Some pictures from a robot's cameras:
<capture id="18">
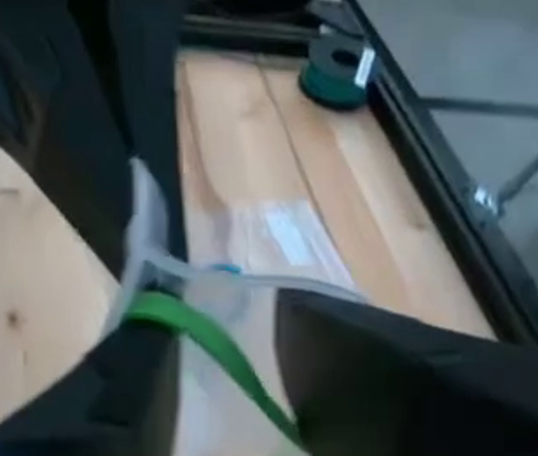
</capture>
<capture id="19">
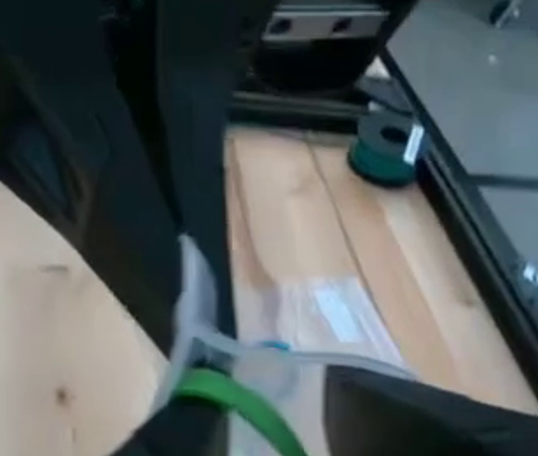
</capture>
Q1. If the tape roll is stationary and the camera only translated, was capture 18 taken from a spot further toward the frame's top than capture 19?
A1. No.

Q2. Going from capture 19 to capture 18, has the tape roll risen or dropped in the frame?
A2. Risen.

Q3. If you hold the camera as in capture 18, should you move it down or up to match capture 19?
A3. Up.

